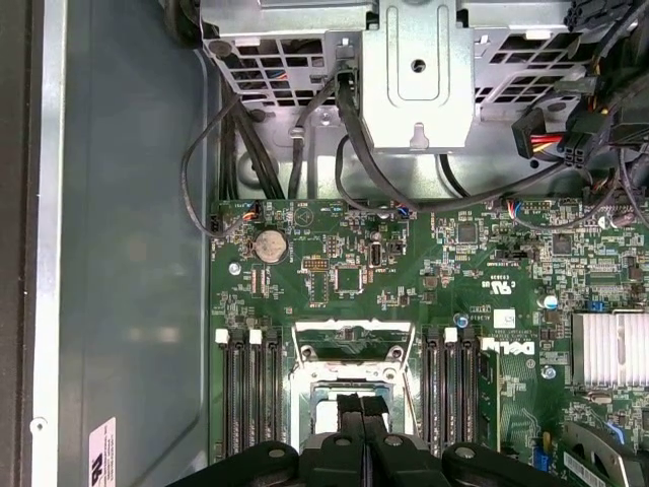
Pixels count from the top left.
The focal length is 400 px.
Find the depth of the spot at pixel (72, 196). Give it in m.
approximately 0.12 m

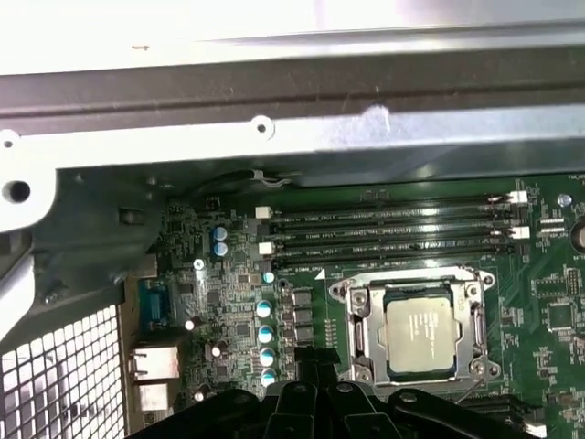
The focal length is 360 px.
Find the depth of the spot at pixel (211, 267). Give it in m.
approximately 0.22 m

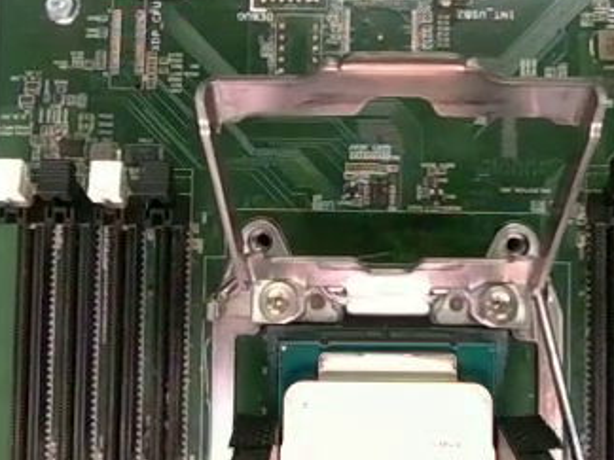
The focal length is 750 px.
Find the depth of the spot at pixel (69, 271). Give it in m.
approximately 0.17 m

